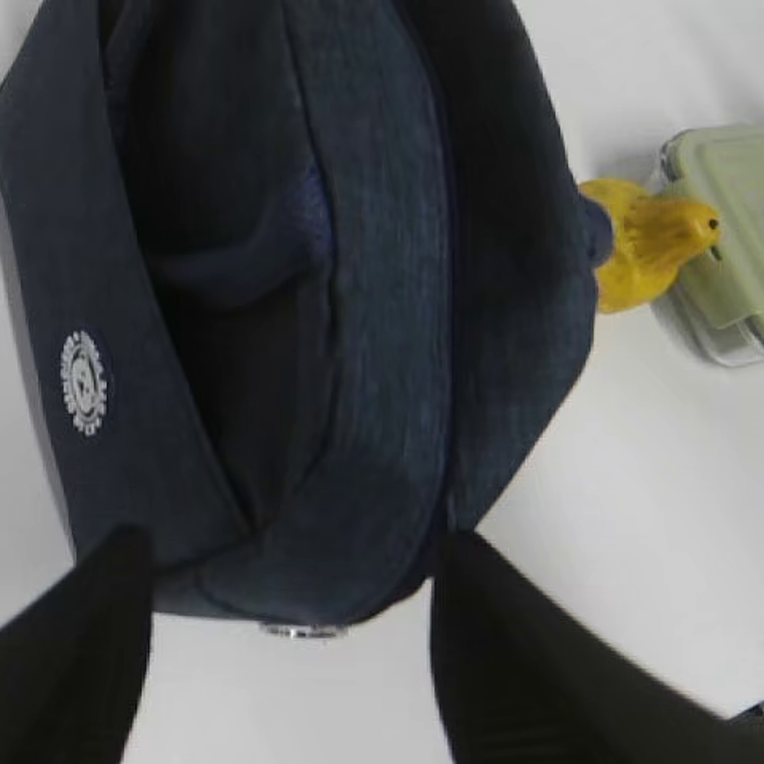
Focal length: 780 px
| approach-axis distance from the gripper tips to the bag at [296, 287] | 79 mm |
| the bag at [296, 287] vertical displacement from fingertip boresight, wrist camera | up 25 mm |
